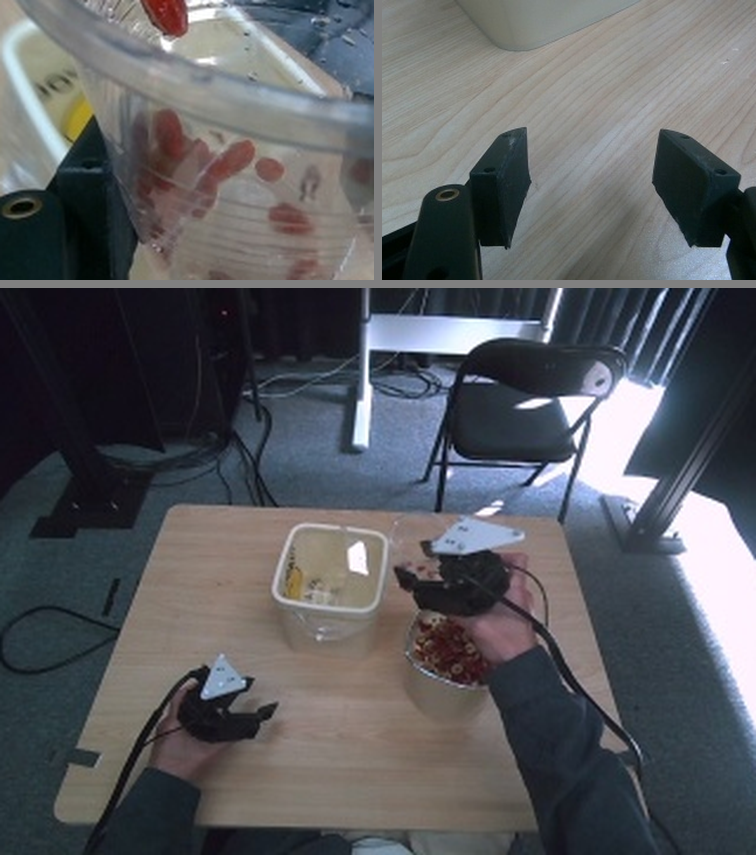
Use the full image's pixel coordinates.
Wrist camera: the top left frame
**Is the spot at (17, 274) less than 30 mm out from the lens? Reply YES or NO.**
NO

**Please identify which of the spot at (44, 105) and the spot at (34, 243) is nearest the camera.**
the spot at (34, 243)

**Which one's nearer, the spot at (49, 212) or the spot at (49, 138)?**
the spot at (49, 212)

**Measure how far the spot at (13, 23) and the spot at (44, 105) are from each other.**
210 mm

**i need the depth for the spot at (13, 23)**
492 mm

